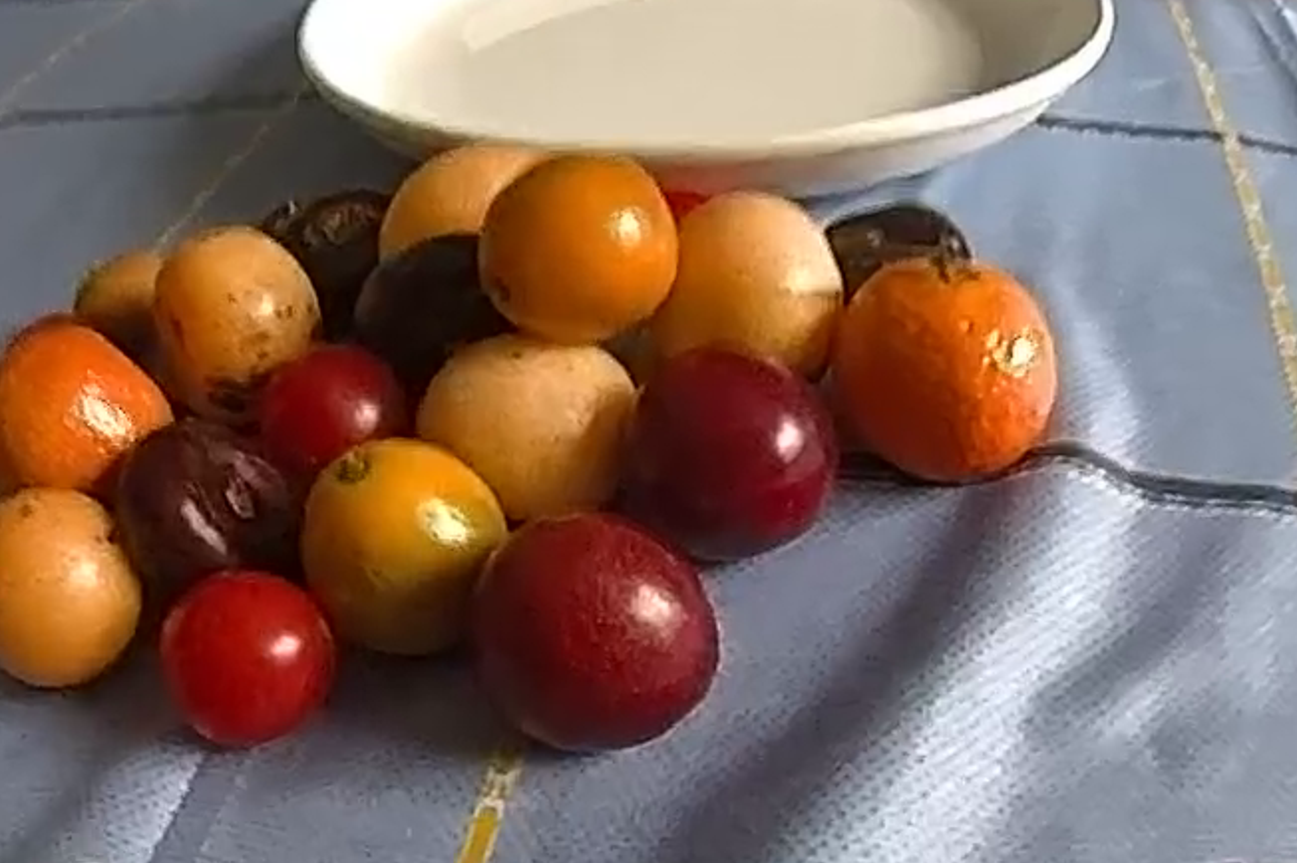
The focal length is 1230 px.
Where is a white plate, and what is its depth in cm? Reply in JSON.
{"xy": [792, 32], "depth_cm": 39.7}
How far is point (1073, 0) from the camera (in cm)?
35.5
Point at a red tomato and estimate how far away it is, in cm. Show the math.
Pixel: (239, 643)
Endpoints: (207, 576), (286, 733)
Size in pixels = sqrt((286 - 207)**2 + (733 - 576)**2) = 176 px
Actual size ~ 3.1 cm
Depth = focal length * actual size / size in pixels = 1230 * 3.1 / 176 = 21.7 cm
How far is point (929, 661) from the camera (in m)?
0.21
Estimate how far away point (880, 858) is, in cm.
18.8
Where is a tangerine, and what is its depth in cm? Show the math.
Pixel: (947, 374)
Endpoints: (834, 363), (1056, 379)
Size in pixels = sqrt((1056 - 834)**2 + (379 - 363)**2) = 223 px
Actual size ~ 4.5 cm
Depth = focal length * actual size / size in pixels = 1230 * 4.5 / 223 = 24.8 cm
